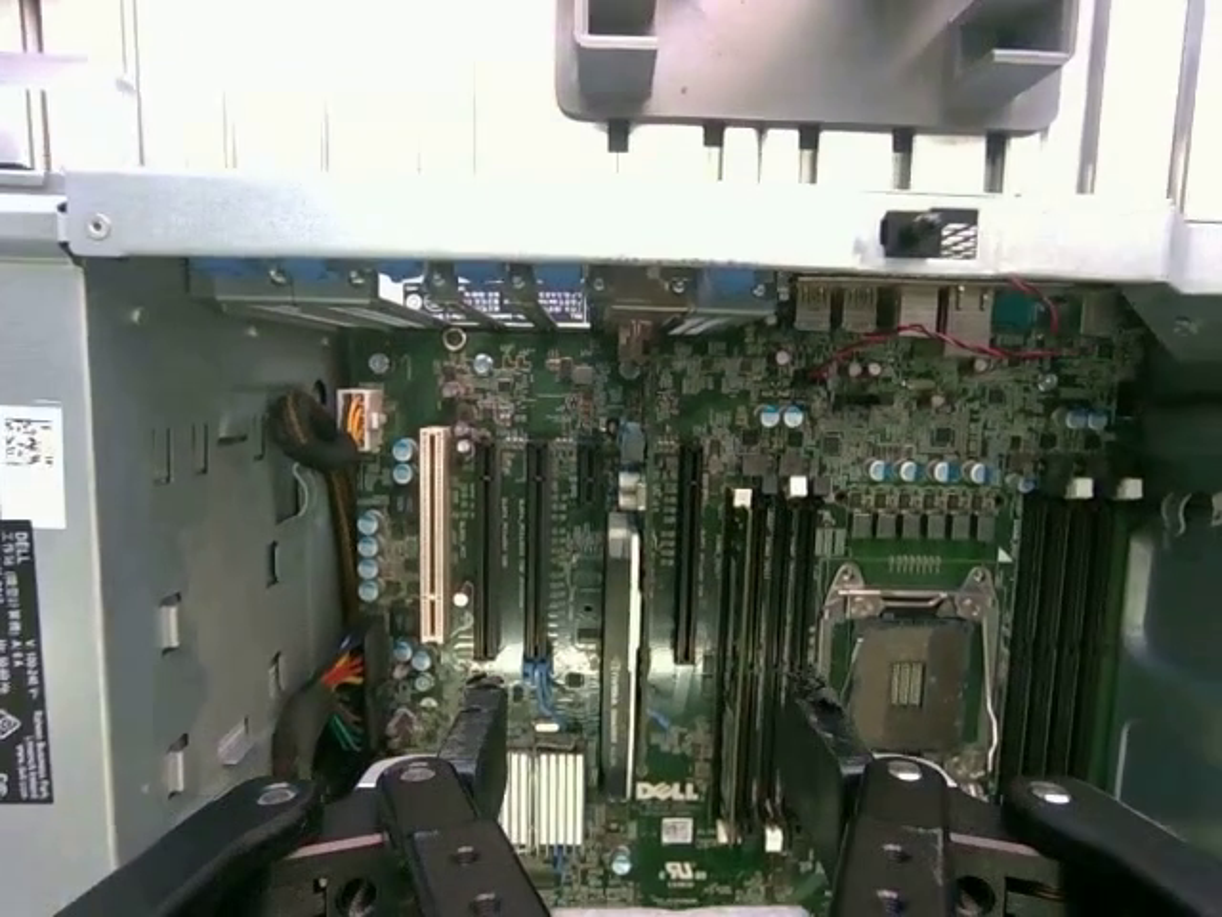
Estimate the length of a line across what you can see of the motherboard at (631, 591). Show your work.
Real size ≈ 27.1 cm
Endpoints: (362, 584), (1015, 601)
Size in the image = √((1015 − 362)² + (601 − 584)²) = 653 px
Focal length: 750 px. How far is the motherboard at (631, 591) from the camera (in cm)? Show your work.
Distance = focal length × real size / size in the image = 750 × 27.1 / 653 = 31.1 cm
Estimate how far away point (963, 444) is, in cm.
30.7
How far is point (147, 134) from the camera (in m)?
0.311
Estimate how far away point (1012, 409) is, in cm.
30.6
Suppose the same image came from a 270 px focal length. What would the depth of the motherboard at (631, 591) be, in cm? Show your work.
Distance = focal length × real size / size in the image = 270 × 27.1 / 653 = 11.2 cm
